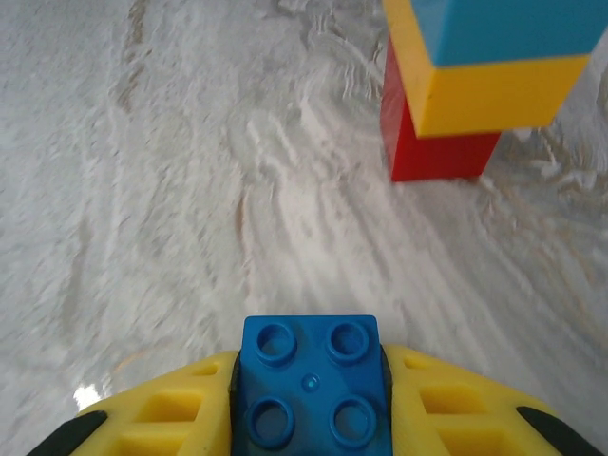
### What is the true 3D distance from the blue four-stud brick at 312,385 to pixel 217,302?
Somewhere around 5 centimetres.

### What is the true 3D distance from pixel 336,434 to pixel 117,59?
Somewhere around 20 centimetres.

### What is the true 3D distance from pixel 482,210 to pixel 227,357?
Somewhere around 9 centimetres.

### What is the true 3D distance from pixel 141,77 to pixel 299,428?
Somewhere around 17 centimetres.

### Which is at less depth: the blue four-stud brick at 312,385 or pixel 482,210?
The blue four-stud brick at 312,385.

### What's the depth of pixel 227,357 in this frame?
Depth: 9 centimetres.

